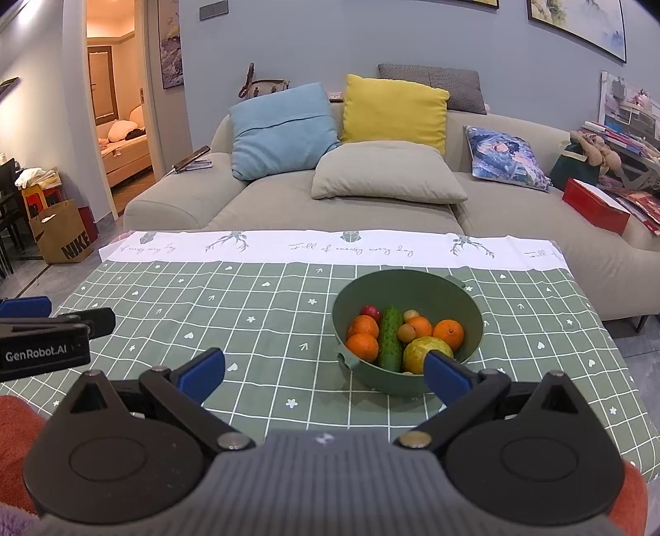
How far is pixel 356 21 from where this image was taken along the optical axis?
1.116 meters

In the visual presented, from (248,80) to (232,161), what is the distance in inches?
20.69

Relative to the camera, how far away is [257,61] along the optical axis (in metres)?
1.272

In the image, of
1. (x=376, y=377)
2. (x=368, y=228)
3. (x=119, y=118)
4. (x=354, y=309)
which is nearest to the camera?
(x=376, y=377)

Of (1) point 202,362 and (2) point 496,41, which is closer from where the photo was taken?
(1) point 202,362

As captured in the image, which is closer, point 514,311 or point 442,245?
point 514,311

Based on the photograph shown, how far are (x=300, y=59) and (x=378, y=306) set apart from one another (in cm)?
139.6

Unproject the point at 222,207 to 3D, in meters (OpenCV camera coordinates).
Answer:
(-0.343, -0.238, 0.983)

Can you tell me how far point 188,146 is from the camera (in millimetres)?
2555

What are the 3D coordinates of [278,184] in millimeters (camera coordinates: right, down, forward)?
(-161, -326, 1032)

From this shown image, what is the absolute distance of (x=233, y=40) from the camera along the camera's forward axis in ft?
3.957

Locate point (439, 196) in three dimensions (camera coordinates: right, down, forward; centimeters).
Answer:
(32.4, -23.0, 81.2)

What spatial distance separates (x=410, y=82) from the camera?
1.100 metres

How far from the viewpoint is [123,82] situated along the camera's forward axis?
11.611 feet

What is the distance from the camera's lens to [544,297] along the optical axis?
0.499 m

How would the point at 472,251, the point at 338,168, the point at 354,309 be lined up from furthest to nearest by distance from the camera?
the point at 338,168 > the point at 472,251 > the point at 354,309

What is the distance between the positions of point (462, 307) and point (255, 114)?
1.170 metres

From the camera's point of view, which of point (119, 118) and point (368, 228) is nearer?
point (368, 228)

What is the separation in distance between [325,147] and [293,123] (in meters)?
0.175

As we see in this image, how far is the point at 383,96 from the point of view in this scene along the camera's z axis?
43.40 inches

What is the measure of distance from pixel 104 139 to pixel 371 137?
15.421 feet

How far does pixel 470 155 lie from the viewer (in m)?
1.182

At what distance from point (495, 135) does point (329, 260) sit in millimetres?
987
